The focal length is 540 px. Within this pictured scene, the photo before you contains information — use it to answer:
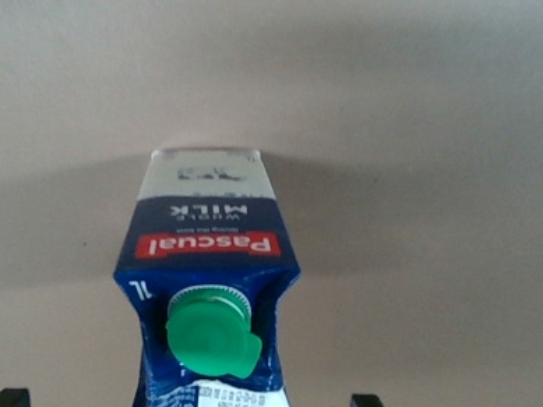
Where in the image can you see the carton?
(208, 311)

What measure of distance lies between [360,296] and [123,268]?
10.58 inches

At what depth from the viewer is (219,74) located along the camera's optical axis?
14.21 inches

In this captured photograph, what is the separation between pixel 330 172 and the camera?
0.393m

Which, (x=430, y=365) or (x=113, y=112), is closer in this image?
(x=113, y=112)

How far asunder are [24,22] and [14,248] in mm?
159

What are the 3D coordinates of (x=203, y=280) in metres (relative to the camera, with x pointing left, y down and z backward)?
(0.025, 0.028, -0.196)

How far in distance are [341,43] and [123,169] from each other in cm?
17.0

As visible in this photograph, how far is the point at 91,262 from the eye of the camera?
0.392 metres

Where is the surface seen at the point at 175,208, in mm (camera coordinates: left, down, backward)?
(45, 2, -248)

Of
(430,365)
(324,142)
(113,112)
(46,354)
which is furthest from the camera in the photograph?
(430,365)

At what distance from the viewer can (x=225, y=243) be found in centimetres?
21.7

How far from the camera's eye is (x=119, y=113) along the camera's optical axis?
360mm

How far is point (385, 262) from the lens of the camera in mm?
423

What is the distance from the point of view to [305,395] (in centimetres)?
45.5

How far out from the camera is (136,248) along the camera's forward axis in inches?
8.30

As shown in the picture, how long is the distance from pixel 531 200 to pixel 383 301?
133mm

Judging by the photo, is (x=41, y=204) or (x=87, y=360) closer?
(x=41, y=204)
